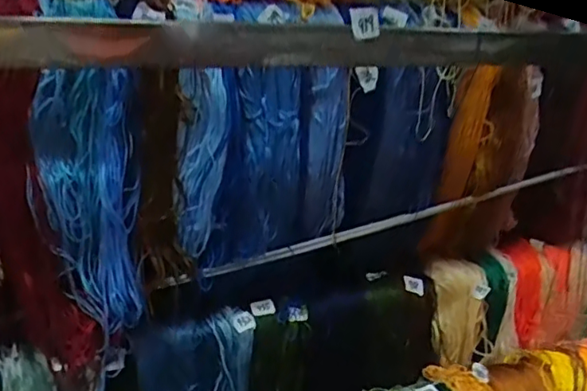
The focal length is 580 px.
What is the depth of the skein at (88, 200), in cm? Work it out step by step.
Edge pixels: (91, 68), (109, 333)
True span ≈ 22.0 cm
Span in pixels = sqrt((109 - 91)^2 + (333 - 68)^2) = 266 px
Depth = focal length * true span / span in pixels = 580 * 22.0 / 266 = 48.0 cm
